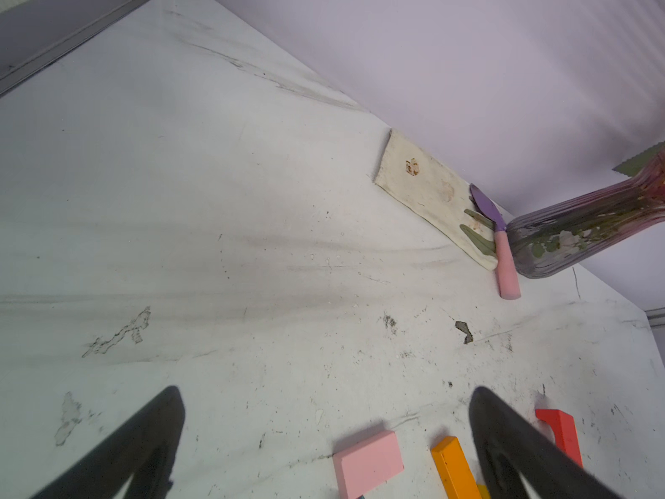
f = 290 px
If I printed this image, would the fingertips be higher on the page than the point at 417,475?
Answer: Yes.
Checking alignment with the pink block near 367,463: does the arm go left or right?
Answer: Easy: right.
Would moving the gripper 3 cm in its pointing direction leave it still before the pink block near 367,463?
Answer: Yes.
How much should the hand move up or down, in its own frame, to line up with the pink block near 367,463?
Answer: It's 17.9 cm down in the gripper's frame.
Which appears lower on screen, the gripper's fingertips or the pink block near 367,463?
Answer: In the picture, the pink block near 367,463 appears lower than the gripper's fingertips.
